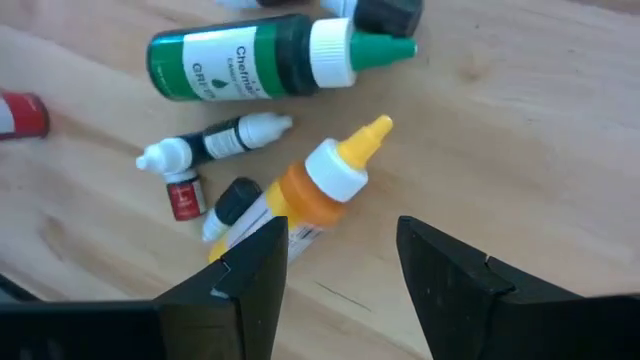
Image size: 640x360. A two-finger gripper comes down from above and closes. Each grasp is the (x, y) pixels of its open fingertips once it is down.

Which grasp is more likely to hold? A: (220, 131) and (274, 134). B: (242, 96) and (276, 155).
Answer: B

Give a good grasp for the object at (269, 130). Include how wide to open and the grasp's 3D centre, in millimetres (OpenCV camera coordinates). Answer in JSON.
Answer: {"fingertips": [[194, 105], [225, 182]], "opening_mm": 44, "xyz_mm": [-59, -19, 177]}

